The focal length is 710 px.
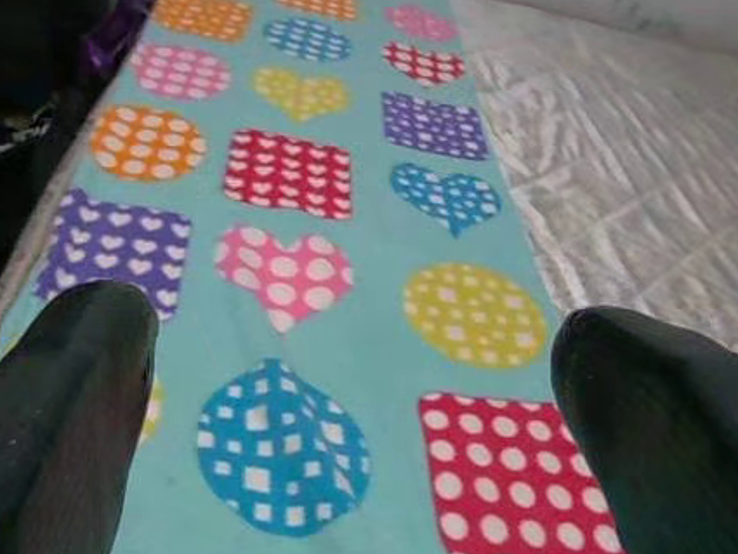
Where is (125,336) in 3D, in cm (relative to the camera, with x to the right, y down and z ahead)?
(-3.0, 0.7, 8.5)

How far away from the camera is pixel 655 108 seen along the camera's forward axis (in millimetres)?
1153

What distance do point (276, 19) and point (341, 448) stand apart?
0.741m

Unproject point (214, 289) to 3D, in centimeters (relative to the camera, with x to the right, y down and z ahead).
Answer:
(-13.1, 1.0, 58.8)

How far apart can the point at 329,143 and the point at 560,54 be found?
2.013 ft

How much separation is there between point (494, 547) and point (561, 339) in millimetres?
402

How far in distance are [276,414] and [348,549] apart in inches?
4.31

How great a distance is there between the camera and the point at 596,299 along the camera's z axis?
713 mm

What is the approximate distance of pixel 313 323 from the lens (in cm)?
58.7

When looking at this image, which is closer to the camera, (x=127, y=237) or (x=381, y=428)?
(x=381, y=428)

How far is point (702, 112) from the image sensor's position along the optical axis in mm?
1198

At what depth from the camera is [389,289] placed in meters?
0.648

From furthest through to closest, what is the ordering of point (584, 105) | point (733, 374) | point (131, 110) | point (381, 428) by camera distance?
1. point (584, 105)
2. point (131, 110)
3. point (381, 428)
4. point (733, 374)

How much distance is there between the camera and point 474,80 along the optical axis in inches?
41.94

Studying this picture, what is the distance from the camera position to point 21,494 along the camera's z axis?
57mm

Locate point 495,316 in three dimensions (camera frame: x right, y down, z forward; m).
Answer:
(0.114, 0.037, 0.655)

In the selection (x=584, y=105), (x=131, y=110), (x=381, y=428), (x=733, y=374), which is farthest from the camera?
(x=584, y=105)

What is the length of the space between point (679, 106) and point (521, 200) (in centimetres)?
52.3

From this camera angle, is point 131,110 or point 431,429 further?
point 131,110

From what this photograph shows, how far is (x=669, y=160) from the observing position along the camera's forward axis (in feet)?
3.308

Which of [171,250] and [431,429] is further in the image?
[171,250]

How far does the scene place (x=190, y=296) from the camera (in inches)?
22.53

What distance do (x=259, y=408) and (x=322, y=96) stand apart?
20.16 inches
